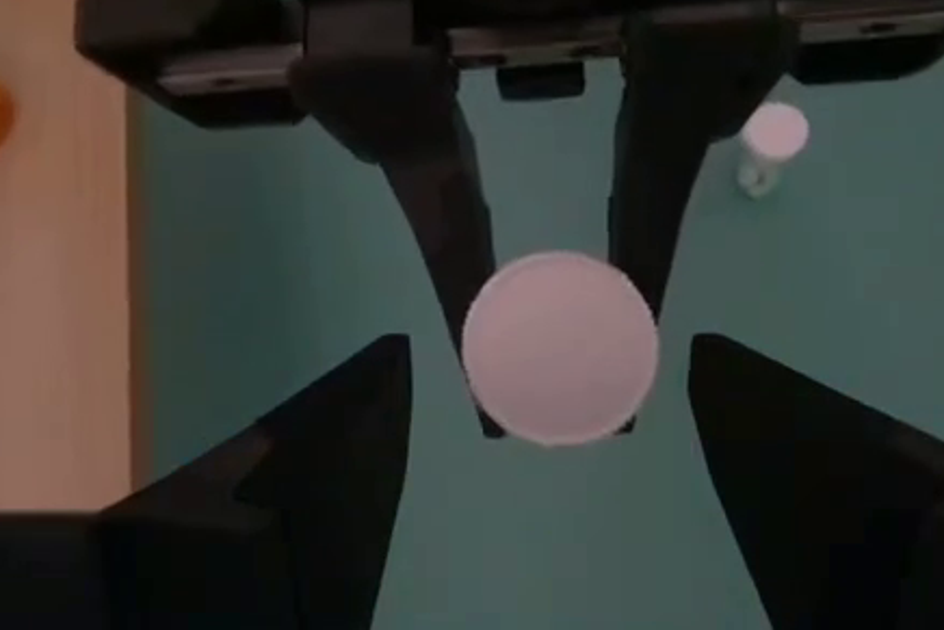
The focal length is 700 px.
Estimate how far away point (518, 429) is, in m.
0.095
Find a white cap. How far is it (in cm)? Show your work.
Location: (557, 347)
Endpoints: (462, 347), (659, 347)
Span in the image = 659 - 462 = 197 px
True span ~ 2.6 cm
Distance = focal length * true span / span in the image = 700 * 2.6 / 197 = 9.2 cm
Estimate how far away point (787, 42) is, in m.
0.122
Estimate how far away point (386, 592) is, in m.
0.352
